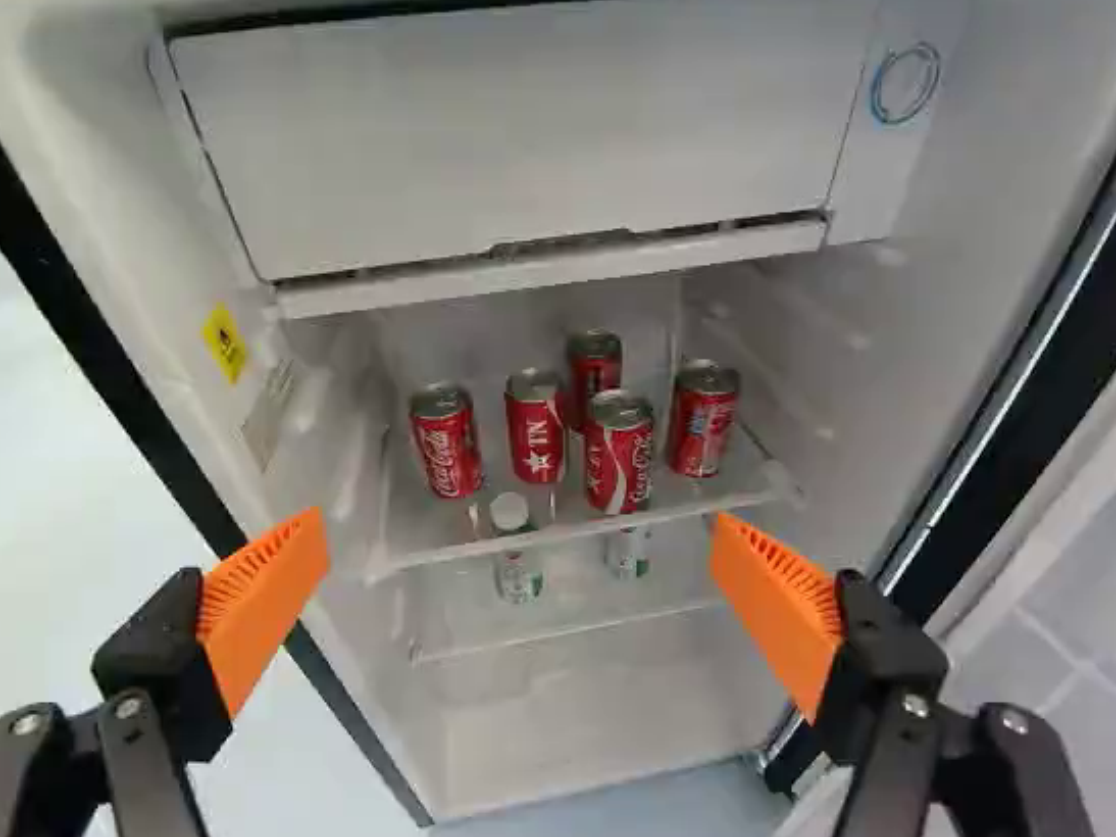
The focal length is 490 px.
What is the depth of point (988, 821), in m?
0.093
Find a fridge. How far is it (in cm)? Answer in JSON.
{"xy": [825, 156], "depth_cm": 27.4}
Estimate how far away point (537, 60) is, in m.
0.221
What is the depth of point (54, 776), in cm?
9.3
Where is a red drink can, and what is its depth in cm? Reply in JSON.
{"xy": [535, 431], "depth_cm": 44.3}
